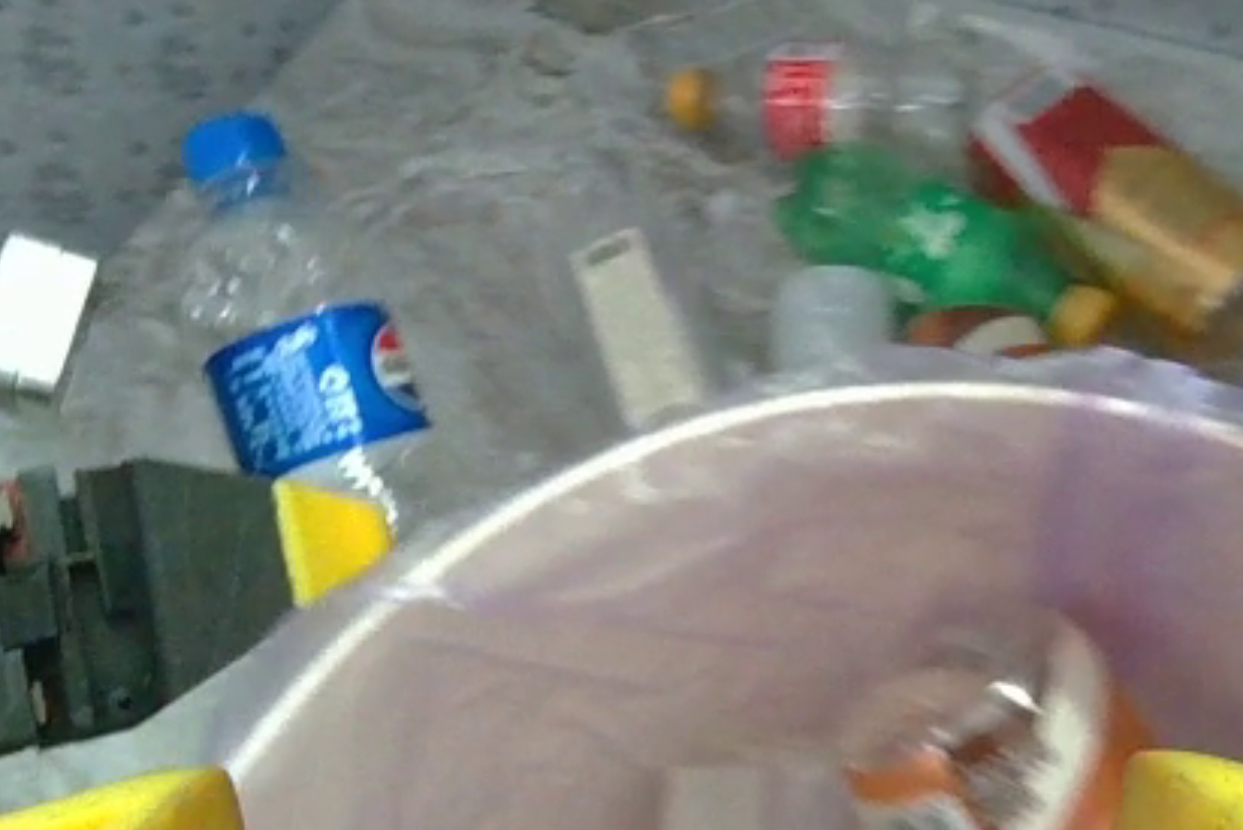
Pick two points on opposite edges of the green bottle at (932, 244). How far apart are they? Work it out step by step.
Physical size ≈ 15.4 cm
Edge pixels: (798, 182), (1104, 325)
Apparent size = √((1104 − 798)² + (325 − 182)²) = 338 px
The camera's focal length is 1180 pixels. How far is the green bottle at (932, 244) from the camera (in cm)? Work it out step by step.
Distance from the camera = focal length × physical size ÷ apparent size = 1180 × 15.4 ÷ 338 = 53.8 cm
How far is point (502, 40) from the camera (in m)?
0.754
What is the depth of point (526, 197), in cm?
67.4
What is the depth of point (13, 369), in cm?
29.8
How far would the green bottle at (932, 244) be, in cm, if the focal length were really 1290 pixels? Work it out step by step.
Distance from the camera = focal length × physical size ÷ apparent size = 1290 × 15.4 ÷ 338 = 58.8 cm
